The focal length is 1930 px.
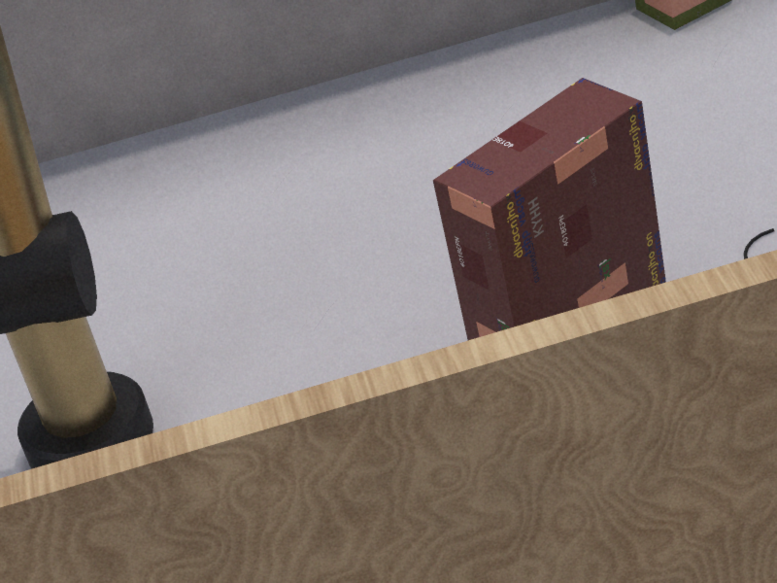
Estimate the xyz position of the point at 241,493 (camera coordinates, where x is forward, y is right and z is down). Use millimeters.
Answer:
(898, -68, 94)

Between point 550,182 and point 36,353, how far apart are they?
0.424m

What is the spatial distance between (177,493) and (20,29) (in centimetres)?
108.1

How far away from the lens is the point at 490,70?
1.941m

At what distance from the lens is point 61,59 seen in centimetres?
190.8

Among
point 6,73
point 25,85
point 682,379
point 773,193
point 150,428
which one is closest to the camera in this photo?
point 682,379

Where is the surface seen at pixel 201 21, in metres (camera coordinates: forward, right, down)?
(1.917, -0.186, -0.268)

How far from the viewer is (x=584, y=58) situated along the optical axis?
75.78 inches

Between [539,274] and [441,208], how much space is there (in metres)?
0.089

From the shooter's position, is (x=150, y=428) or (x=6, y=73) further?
(x=150, y=428)

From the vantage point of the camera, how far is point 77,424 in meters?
1.553

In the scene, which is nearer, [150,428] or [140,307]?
[150,428]

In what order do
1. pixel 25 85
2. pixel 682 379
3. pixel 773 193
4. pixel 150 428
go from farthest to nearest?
pixel 25 85 → pixel 773 193 → pixel 150 428 → pixel 682 379

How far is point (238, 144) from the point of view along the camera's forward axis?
192.4cm

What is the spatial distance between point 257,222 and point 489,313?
0.404m

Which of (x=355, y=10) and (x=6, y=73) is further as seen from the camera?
(x=355, y=10)

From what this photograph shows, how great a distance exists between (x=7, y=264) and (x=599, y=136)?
456 mm

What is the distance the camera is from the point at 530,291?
144.9 cm

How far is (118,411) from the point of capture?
157.5 cm

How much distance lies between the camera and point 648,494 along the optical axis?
0.955 m

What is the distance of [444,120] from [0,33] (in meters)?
0.565

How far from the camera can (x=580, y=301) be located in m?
1.494

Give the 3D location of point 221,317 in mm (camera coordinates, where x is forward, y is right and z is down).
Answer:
(1707, -147, 23)
